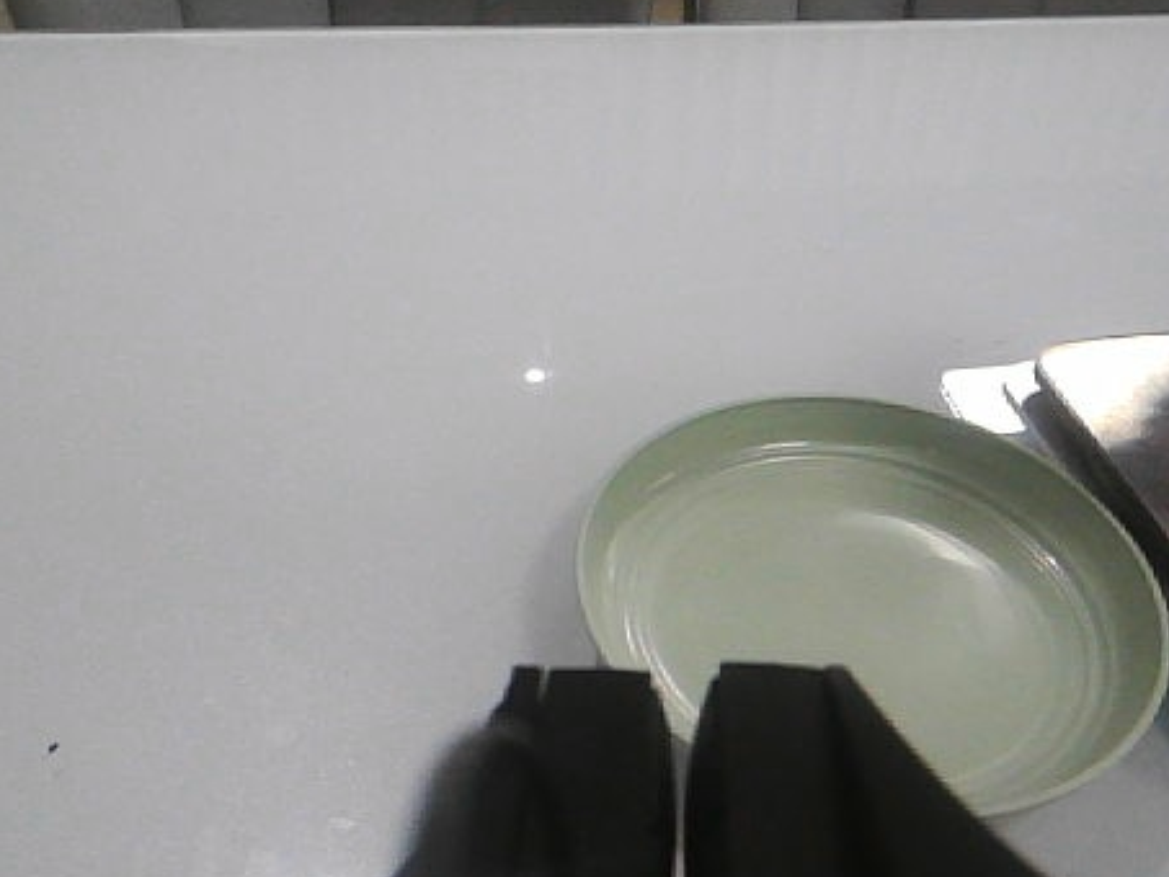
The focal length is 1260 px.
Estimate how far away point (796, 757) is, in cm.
9.9
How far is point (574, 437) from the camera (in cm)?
51.2
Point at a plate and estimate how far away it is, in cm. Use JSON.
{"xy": [881, 540], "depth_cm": 46.8}
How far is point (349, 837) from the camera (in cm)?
36.2
